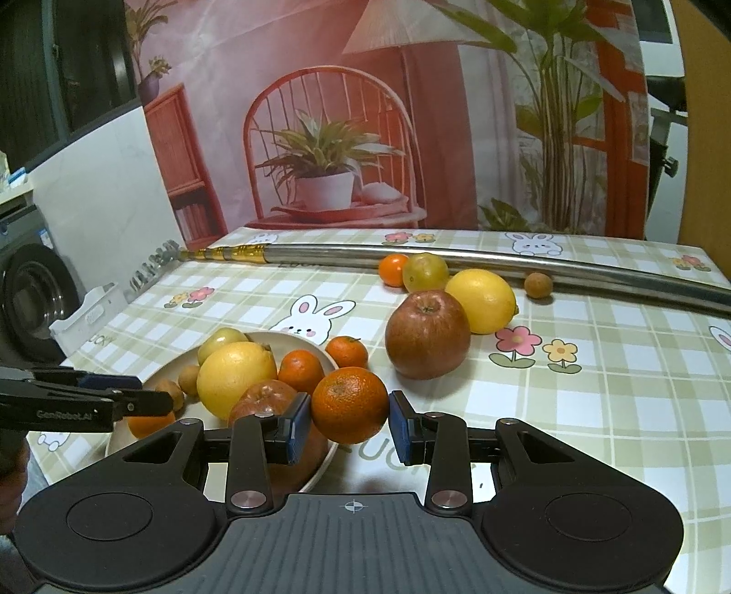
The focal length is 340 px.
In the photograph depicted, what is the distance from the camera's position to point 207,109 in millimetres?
685

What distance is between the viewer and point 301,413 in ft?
0.365

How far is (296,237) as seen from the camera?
0.591 metres

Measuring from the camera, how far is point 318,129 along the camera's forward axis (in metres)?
0.660

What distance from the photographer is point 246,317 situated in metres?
0.392

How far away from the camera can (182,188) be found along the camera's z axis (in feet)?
2.787

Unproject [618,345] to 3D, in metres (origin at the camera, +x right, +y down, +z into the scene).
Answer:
(0.232, 0.023, 0.231)

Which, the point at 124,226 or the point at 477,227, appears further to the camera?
the point at 124,226

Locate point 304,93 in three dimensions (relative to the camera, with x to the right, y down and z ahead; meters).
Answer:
(-0.107, -0.486, 0.615)

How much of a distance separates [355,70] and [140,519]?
74.5 cm

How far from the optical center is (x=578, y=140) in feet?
1.604

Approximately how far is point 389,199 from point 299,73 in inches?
13.86

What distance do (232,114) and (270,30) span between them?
23.1 centimetres

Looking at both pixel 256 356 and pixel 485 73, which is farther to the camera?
pixel 485 73

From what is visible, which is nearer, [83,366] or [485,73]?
[83,366]

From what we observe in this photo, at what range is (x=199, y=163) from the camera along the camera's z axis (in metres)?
0.787

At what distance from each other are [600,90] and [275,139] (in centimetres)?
71.7

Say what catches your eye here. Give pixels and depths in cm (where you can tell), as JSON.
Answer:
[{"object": "washing machine", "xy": [32, 302]}, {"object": "orange", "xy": [350, 405], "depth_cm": 11.7}]
